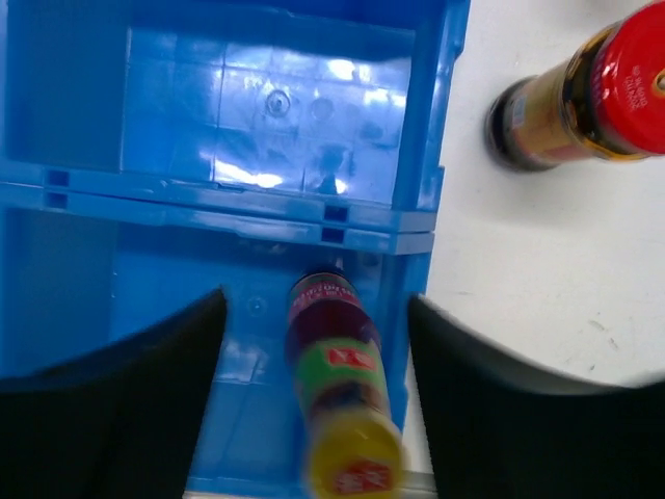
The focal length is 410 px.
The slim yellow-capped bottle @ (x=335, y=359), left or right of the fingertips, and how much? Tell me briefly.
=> Probably 0.007 m right.
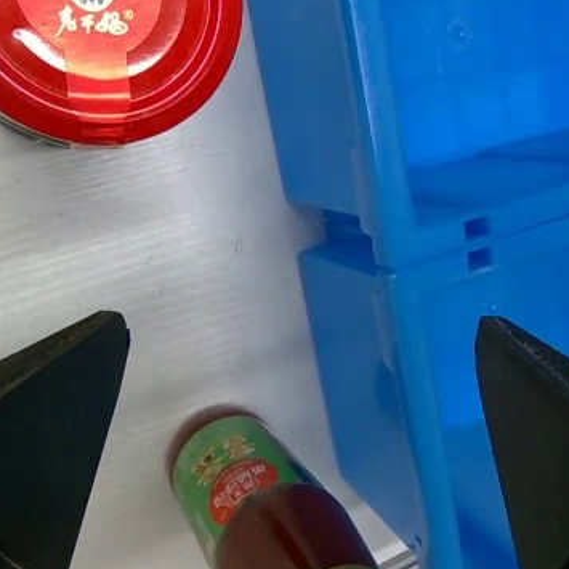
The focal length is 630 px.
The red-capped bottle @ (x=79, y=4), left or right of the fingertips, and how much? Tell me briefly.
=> Probably 0.045 m left.
